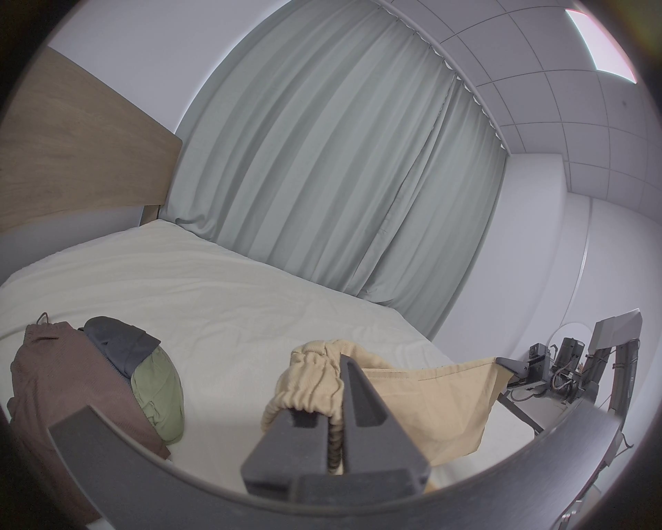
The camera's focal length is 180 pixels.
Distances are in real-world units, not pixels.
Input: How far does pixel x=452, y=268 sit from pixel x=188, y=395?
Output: Between pixel x=188, y=395 and pixel x=452, y=268, the distance is 210.0 centimetres.
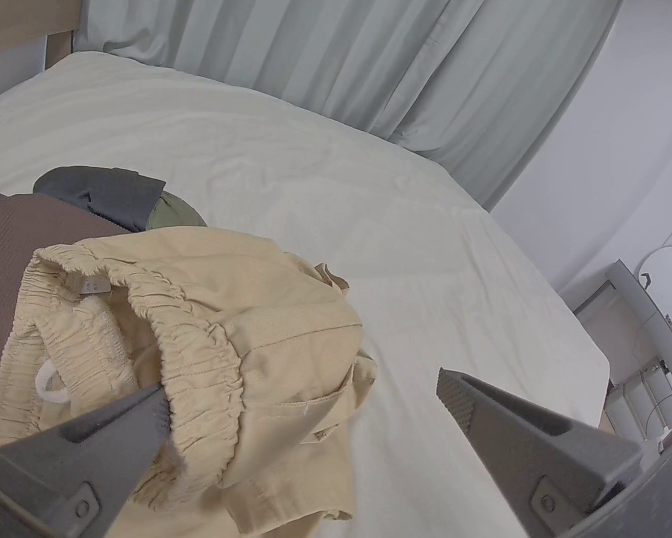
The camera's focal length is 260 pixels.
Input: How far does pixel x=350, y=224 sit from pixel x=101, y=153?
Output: Between pixel x=101, y=153 and pixel x=350, y=224, the distance is 43.4 centimetres.
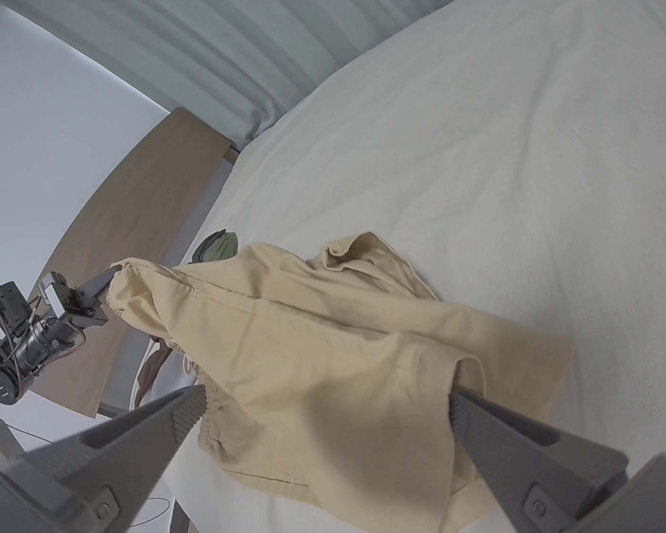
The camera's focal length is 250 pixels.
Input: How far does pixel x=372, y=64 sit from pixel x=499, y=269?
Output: Between pixel x=499, y=269 and pixel x=372, y=64, the distance is 79.8 centimetres.
